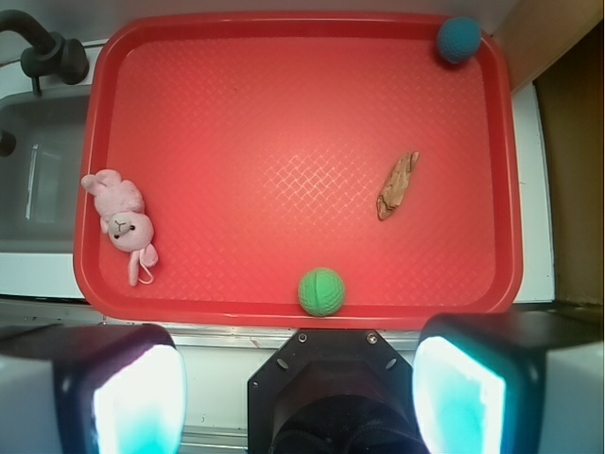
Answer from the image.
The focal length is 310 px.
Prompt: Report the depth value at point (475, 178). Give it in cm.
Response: Approximately 28.2 centimetres.

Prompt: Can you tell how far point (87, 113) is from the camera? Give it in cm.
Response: Approximately 31.1 centimetres.

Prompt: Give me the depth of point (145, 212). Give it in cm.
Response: Approximately 29.2 centimetres.

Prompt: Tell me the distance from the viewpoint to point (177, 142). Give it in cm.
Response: Approximately 29.8 centimetres.

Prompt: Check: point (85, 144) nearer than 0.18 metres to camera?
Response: No.

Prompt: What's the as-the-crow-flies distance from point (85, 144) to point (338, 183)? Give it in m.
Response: Approximately 0.244 metres.

